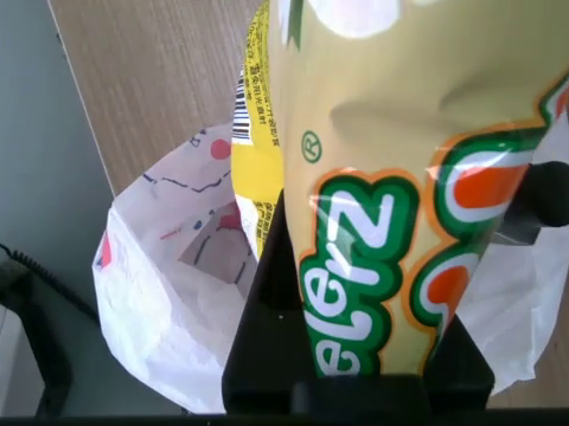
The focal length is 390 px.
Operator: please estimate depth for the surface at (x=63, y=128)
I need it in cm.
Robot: Around 87.1 centimeters
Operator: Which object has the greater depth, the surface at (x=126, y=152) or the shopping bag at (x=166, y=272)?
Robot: The surface at (x=126, y=152)
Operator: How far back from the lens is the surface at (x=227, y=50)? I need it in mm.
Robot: Around 254 millimeters
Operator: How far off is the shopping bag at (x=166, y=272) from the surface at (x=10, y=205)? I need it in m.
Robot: Around 0.876 meters
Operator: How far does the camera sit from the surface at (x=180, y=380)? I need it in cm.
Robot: Around 17.1 centimeters
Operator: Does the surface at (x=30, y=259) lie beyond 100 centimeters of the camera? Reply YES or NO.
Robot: NO
